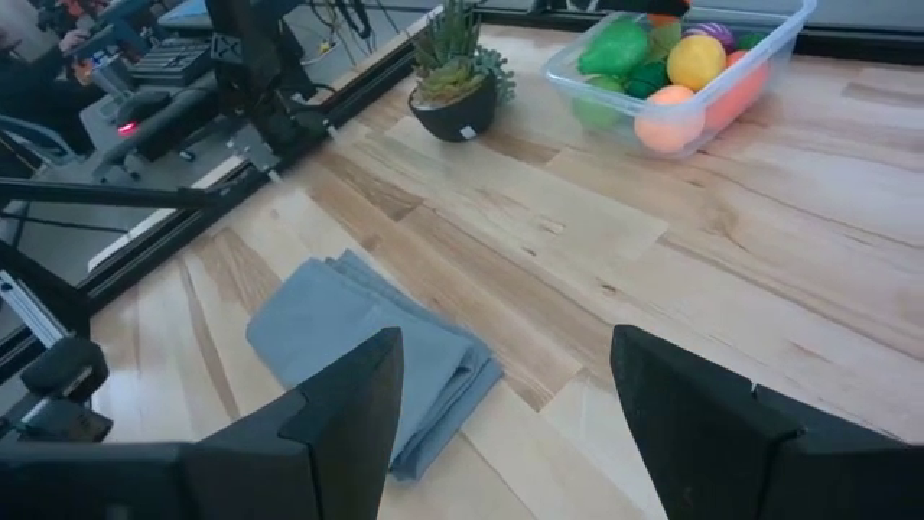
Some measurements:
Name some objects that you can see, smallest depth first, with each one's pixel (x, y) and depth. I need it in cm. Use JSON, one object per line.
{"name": "clear plastic container", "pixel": [739, 85], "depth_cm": 36.4}
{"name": "orange toy fruit", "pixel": [750, 87], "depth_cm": 37.4}
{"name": "yellow toy fruit", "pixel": [693, 62], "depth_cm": 37.6}
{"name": "orange toy fruit", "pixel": [663, 133], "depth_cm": 37.7}
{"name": "green toy vegetable", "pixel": [646, 80], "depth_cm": 42.0}
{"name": "gray folded cloth", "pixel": [328, 308], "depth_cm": 42.2}
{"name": "green toy vegetable", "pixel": [622, 45], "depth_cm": 42.2}
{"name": "green toy vegetable", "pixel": [595, 116], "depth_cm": 44.6}
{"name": "potted succulent plant", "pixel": [459, 90], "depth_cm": 49.5}
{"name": "black computer mouse", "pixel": [139, 107], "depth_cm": 94.4}
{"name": "black keyboard", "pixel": [179, 61], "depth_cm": 102.8}

